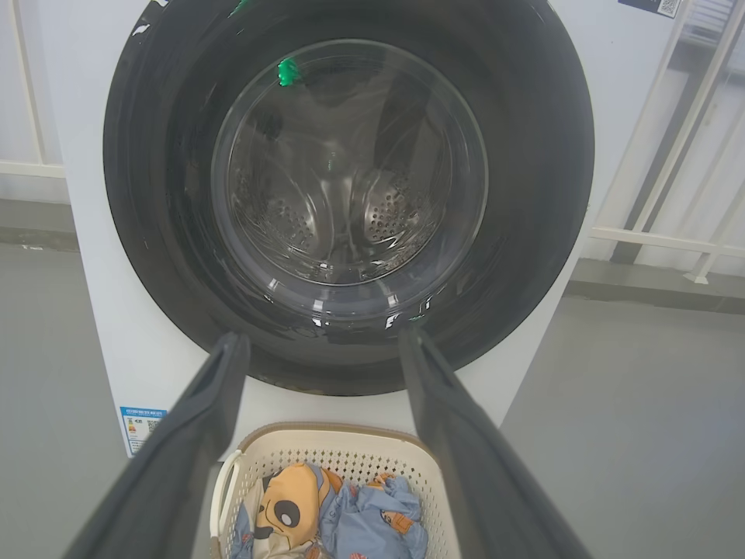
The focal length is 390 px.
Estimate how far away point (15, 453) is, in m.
0.593
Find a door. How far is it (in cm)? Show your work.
Pixel: (537, 195)
Opposite edges: (109, 197), (587, 197)
Size in the image = 587 - 109 = 478 px
Actual size ≈ 46.5 cm
Depth = focal length · actual size / size in the image = 390 · 46.5 / 478 = 37.9 cm
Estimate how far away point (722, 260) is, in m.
1.345
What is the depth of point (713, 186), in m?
1.236
